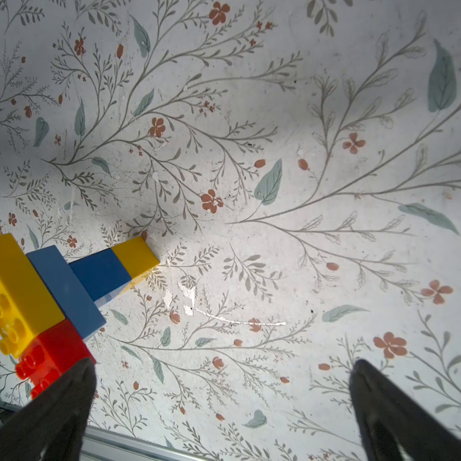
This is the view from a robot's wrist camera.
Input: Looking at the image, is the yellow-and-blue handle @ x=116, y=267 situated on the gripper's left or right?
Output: left
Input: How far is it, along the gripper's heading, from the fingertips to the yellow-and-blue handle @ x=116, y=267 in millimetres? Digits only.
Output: 110
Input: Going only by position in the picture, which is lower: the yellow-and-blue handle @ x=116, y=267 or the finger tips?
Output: The finger tips.
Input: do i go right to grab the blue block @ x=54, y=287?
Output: No.
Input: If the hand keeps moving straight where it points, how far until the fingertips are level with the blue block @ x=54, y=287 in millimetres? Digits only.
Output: 68
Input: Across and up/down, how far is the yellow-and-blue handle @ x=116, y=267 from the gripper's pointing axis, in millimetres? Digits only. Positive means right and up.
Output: [-90, -34]
